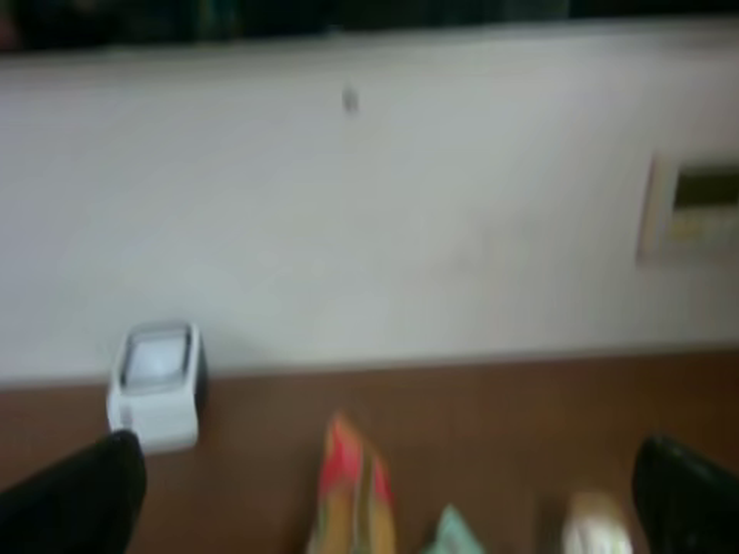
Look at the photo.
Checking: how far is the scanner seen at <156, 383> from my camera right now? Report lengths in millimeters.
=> Approximately 551 millimeters.
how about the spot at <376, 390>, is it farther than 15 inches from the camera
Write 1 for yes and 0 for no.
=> 1
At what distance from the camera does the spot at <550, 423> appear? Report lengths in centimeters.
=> Maybe 54.1 centimeters.
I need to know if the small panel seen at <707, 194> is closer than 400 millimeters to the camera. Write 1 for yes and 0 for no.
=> 0
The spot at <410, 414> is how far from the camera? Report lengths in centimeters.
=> Roughly 57.0 centimeters.
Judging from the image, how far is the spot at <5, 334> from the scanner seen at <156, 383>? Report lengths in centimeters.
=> ~27.1 centimeters
